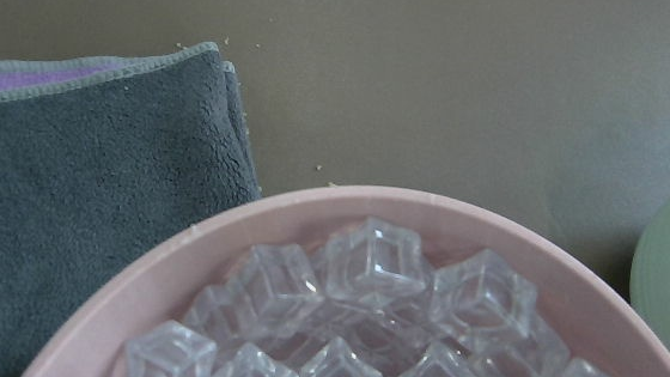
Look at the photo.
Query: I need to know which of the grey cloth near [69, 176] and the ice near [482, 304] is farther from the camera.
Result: The grey cloth is farther.
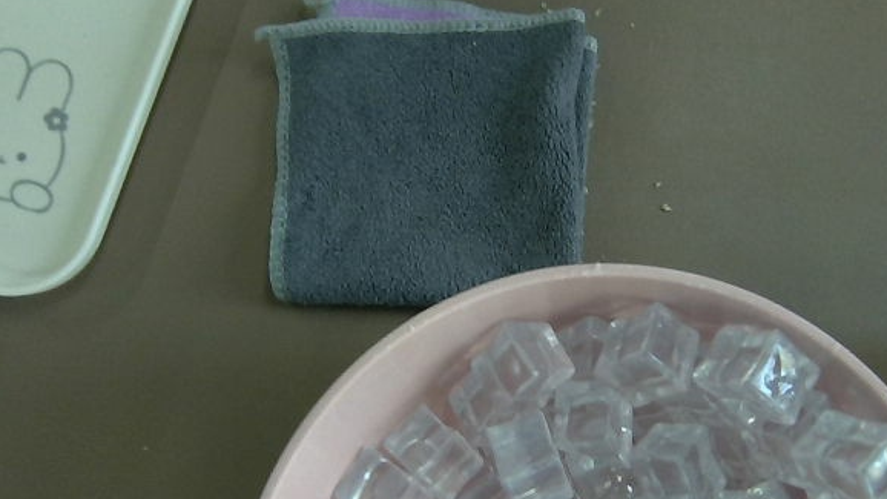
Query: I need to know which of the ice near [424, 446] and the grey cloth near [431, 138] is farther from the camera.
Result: The grey cloth is farther.
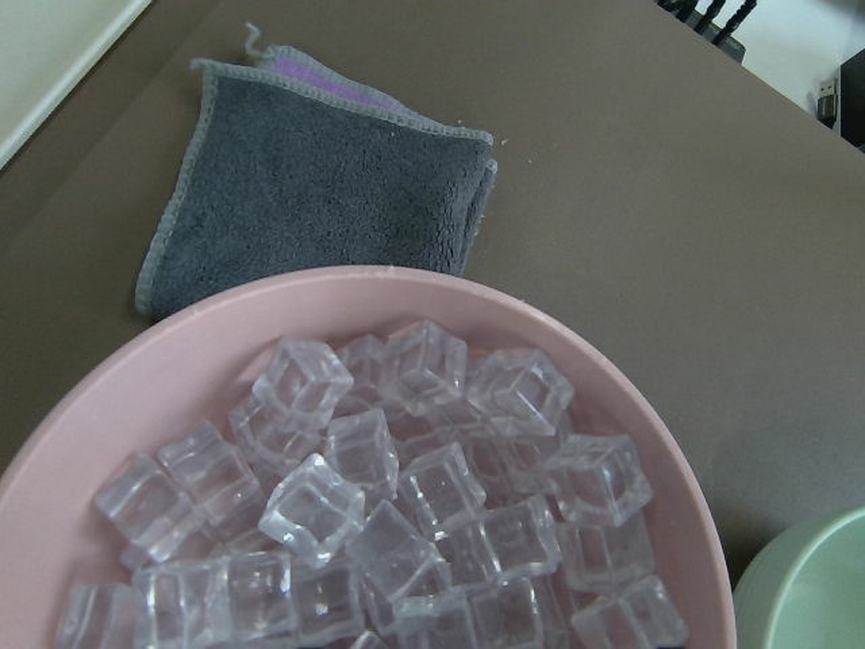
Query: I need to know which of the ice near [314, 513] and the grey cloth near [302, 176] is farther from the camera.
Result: The grey cloth is farther.
